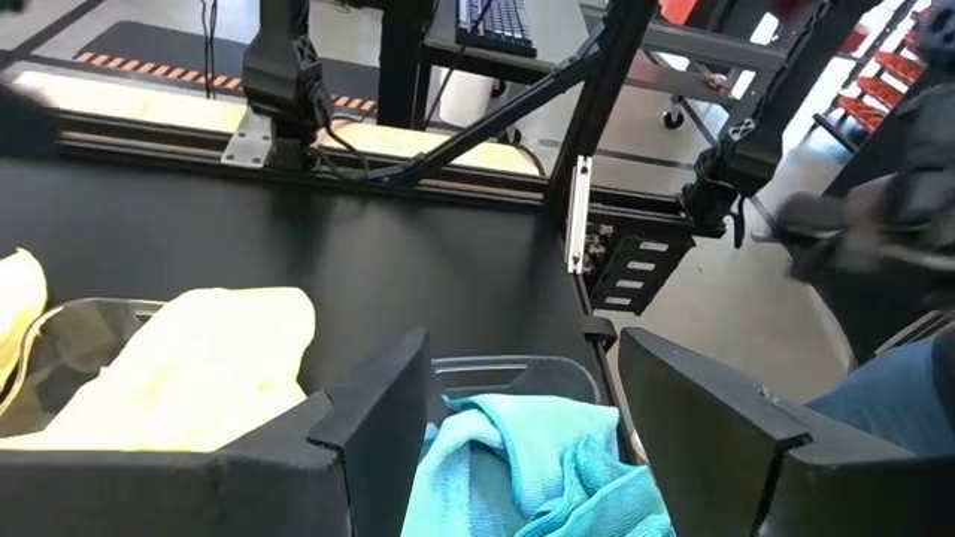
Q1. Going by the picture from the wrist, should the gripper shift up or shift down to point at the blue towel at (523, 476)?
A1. In this camera frame, the fingers aim at the blue towel once they move down.

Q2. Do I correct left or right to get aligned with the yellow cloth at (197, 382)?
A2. The side of the gripper that the yellow cloth at (197, 382) is on is the left.

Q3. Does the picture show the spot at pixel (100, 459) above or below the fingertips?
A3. The spot at pixel (100, 459) appears below the fingertips in the picture.

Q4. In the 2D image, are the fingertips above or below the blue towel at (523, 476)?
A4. The fingertips appear above the blue towel at (523, 476) in the 2D image.

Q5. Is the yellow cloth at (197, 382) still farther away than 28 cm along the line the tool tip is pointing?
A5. No

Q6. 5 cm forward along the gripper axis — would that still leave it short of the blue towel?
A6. Yes

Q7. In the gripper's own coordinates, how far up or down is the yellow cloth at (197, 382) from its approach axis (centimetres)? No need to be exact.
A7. The gripper's vertical error to the yellow cloth at (197, 382), expressed in its own frame, is 9 cm down.

